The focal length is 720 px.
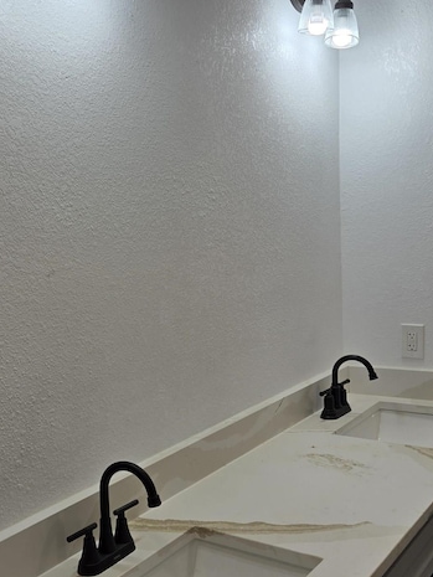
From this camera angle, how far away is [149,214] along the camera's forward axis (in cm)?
164

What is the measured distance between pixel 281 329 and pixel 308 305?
0.69 feet

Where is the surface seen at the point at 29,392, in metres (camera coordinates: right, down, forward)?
(-0.35, 0.20, 1.32)

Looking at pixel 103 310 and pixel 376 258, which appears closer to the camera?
pixel 103 310

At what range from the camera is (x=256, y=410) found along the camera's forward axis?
6.68ft

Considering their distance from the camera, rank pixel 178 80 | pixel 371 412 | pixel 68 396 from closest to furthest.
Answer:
pixel 68 396, pixel 178 80, pixel 371 412

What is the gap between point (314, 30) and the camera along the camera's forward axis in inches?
83.4

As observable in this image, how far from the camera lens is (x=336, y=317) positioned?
8.46ft

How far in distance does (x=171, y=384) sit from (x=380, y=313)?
1.08 metres

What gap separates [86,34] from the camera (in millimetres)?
1450

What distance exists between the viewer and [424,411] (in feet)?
7.85

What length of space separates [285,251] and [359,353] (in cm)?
58

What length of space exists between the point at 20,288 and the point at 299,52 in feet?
4.52

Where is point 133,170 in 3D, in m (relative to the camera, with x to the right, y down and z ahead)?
(-0.19, -0.26, 1.59)

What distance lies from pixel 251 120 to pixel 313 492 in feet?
3.34

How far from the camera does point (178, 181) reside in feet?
5.71

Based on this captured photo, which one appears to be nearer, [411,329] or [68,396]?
[68,396]

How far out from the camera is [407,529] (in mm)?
1473

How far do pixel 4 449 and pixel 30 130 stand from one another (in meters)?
0.59

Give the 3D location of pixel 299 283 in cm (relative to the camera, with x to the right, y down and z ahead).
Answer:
(26, -1, 233)

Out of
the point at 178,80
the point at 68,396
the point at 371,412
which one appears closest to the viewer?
the point at 68,396

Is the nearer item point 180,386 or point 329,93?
point 180,386

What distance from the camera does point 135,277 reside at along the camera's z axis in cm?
160
